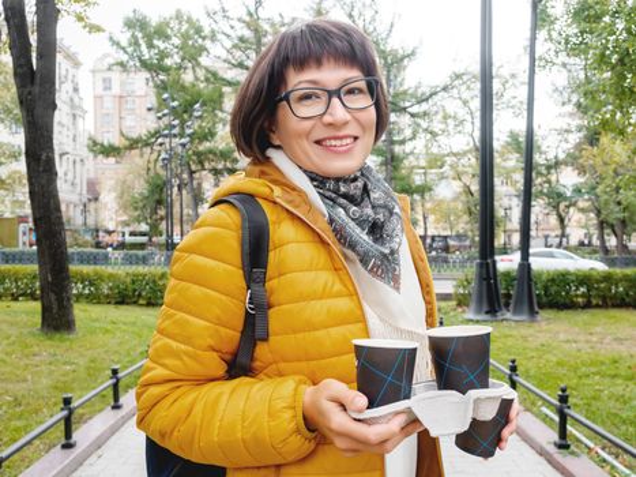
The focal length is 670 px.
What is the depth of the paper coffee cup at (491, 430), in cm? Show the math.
Endpoints: (502, 398), (477, 456)
True size ≈ 13.6 cm
Size in the image = sqrt((502 - 477)^2 + (456 - 398)^2) = 63 px
Depth = focal length * true size / size in the image = 670 * 13.6 / 63 = 144.6 cm
